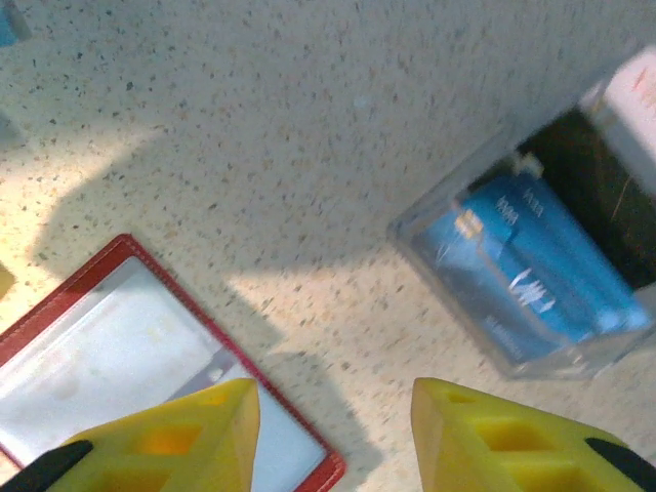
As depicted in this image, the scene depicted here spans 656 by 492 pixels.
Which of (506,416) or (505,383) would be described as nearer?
(506,416)

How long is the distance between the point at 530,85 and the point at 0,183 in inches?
11.04

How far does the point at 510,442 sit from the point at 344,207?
15.1 centimetres

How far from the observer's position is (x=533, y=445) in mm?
67

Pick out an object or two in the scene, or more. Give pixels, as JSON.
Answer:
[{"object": "clear cover", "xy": [451, 269]}]

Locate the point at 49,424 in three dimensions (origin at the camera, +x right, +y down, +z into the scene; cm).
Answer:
(-12.4, 7.8, 17.7)

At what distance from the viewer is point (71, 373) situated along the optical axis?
0.179 m

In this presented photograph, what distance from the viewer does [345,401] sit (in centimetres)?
20.2

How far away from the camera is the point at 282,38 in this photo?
21.0 centimetres

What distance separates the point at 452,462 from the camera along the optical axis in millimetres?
65

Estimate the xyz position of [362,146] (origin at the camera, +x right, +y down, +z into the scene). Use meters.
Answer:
(0.017, -0.055, 0.212)

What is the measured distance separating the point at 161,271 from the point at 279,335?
65mm

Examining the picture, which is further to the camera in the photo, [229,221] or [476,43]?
[476,43]

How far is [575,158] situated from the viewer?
171mm

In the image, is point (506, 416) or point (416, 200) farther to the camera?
point (416, 200)

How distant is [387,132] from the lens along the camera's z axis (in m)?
0.214

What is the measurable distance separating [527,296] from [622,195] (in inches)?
2.30

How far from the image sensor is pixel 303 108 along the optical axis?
0.687 ft
